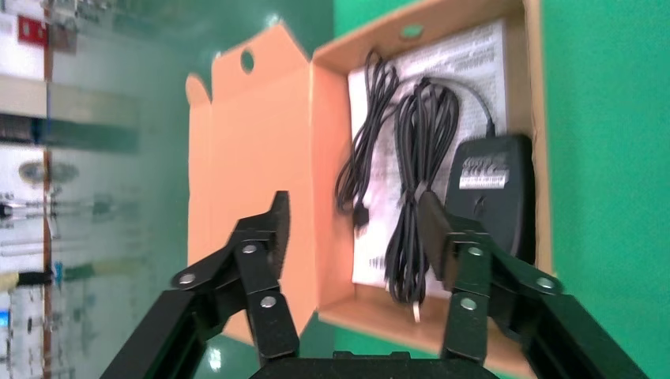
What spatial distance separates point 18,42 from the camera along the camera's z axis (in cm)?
316.4

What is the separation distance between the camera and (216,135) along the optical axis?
18.26 inches

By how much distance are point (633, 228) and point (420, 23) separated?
19.2cm

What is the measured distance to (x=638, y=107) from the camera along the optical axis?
19.2cm

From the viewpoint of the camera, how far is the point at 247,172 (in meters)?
0.41

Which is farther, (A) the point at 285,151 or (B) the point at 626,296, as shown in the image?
(A) the point at 285,151

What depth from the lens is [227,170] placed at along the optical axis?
444 millimetres

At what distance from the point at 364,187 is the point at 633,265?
0.20m

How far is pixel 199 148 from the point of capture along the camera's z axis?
0.50 metres

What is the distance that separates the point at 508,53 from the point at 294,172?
0.21 metres

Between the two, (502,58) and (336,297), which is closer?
(502,58)

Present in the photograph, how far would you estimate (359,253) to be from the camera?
32.6 centimetres

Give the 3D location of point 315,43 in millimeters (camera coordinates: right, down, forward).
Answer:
(-21, -159, 362)

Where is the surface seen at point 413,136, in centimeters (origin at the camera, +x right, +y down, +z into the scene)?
(6.4, -4.7, 28.4)

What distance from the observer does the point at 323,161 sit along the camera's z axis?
1.080 ft

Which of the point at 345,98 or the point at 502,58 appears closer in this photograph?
the point at 502,58

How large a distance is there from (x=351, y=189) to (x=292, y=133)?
0.09 metres

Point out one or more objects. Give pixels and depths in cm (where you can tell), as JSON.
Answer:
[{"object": "black mouse", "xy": [490, 189], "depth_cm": 23.0}, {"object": "data cable", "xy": [419, 166]}]
